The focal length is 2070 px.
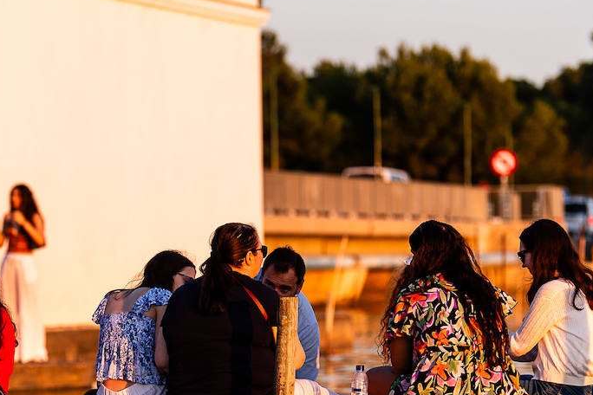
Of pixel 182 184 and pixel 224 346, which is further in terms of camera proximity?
pixel 182 184

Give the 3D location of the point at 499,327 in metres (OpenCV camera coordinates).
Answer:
(1.12, 0.72, 11.47)

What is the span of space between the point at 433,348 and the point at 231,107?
20.4m

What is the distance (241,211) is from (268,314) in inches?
804

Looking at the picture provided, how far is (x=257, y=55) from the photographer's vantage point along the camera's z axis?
32.3 m

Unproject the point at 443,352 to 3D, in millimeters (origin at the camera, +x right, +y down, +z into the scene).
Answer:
(802, 851, 11374)

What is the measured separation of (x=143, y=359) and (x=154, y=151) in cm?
1808

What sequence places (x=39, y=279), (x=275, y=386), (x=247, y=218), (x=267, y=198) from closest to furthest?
(x=275, y=386), (x=39, y=279), (x=247, y=218), (x=267, y=198)

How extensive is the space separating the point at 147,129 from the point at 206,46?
2.13 m

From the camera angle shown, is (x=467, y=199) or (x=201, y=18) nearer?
(x=201, y=18)

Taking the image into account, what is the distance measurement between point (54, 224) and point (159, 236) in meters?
2.67

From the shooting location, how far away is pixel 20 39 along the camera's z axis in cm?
2676

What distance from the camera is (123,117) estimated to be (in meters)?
28.8

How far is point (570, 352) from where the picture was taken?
1200cm

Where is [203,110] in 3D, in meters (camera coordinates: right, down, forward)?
(-1.38, -1.29, 30.85)

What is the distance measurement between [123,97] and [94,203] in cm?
169

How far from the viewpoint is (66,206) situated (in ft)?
90.0

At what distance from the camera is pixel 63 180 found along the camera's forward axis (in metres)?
27.5

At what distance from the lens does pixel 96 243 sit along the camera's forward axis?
28.0 meters

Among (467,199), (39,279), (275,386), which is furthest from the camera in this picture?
(467,199)

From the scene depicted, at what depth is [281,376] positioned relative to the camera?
1098 centimetres

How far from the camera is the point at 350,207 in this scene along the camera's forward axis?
173 feet

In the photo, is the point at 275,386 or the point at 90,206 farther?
the point at 90,206
